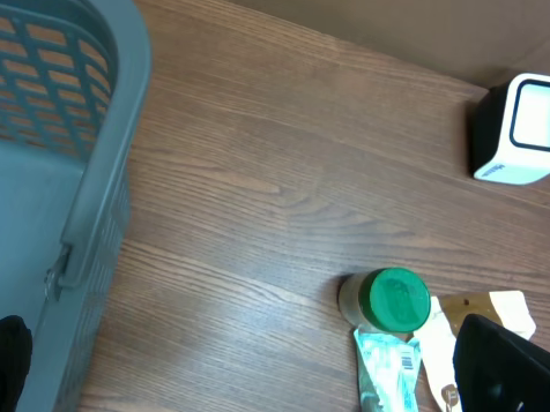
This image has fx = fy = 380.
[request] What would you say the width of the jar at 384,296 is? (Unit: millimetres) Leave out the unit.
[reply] 61
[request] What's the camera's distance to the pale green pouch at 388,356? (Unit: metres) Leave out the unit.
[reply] 0.421
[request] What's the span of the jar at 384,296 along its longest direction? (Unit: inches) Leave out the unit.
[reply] 3.8
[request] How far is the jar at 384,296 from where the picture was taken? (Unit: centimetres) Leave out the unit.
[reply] 37.5
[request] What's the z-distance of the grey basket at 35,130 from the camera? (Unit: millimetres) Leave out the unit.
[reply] 391
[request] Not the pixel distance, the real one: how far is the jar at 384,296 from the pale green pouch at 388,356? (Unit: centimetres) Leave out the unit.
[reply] 9.4
